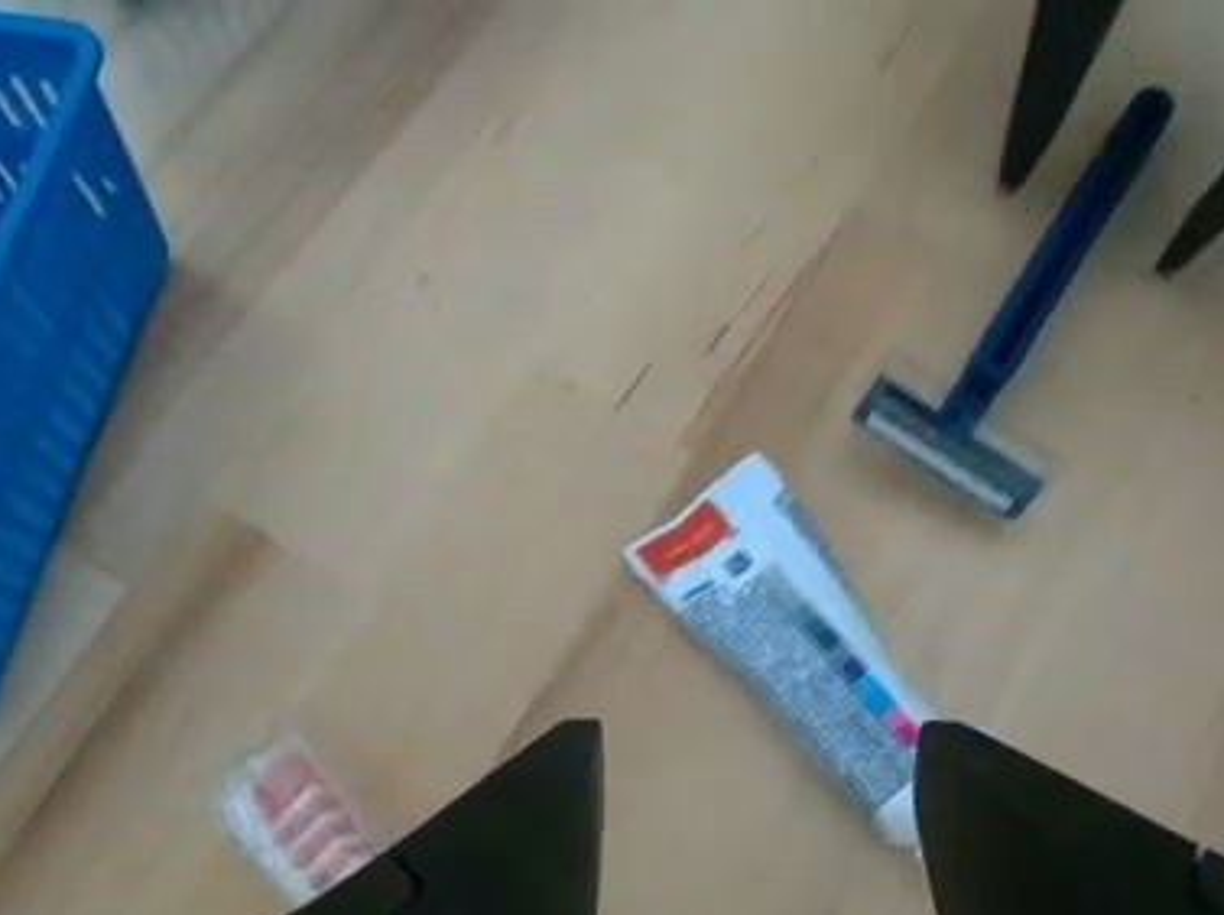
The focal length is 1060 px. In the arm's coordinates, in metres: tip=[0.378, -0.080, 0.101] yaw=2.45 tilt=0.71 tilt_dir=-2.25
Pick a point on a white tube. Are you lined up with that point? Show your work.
White tube: pixel (738, 566)
Spot straight below the gripper: (733, 879)
Error right in the picture ≈ 0.001 m
Error up in the picture ≈ 0.061 m
Picture right, in the arm's axes = (cos(yaw), sin(yaw)) = (cos(2.45), sin(2.45)) = (-0.770, 0.638)
Picture up, in the arm's axes = (-sin(yaw), cos(yaw)) = (-0.638, -0.770)
Move = error right × picture right + error up × picture up = 0.001 × (-0.770, 0.638) + 0.061 × (-0.638, -0.770) = (-0.040, -0.046) m
New position = tip + move = (0.378, -0.080) + (-0.040, -0.046) = (0.338, -0.126) m
Length of the move = √((-0.040)² + (-0.046)²) = 0.061 m
Lined up (within 0.02 m)? 0.061 ≥ 0.02, so no
